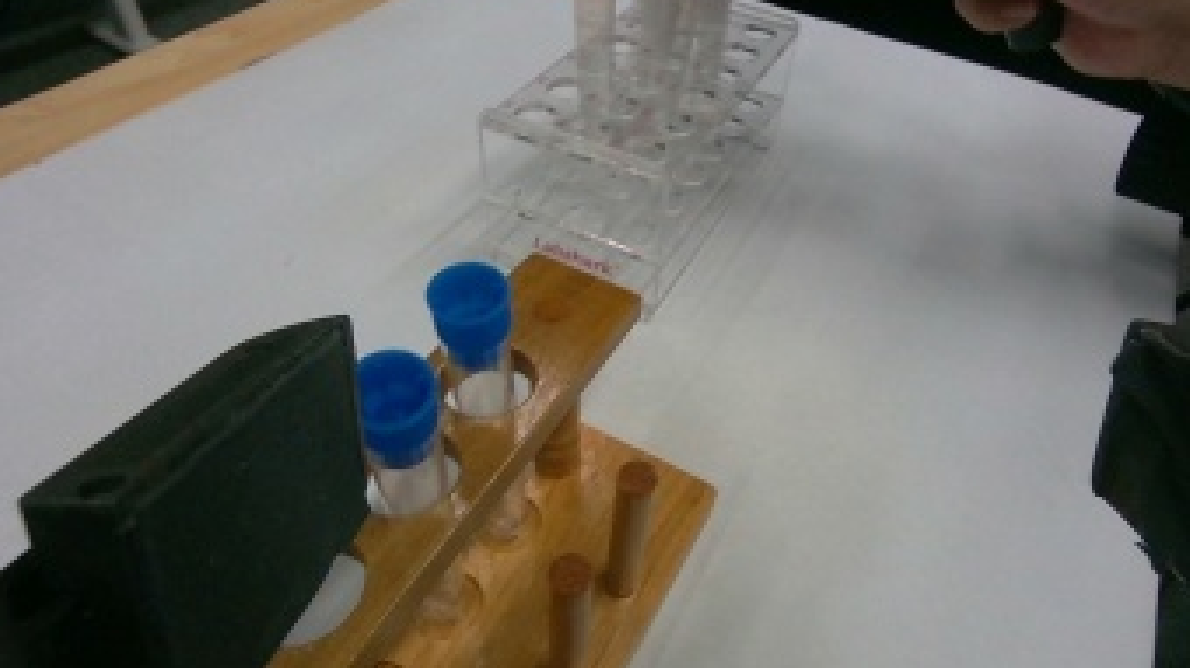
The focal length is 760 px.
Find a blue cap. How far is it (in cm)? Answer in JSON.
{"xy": [470, 285], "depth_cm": 15.3}
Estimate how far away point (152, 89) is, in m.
0.45
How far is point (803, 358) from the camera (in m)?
0.31
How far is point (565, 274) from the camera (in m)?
0.21
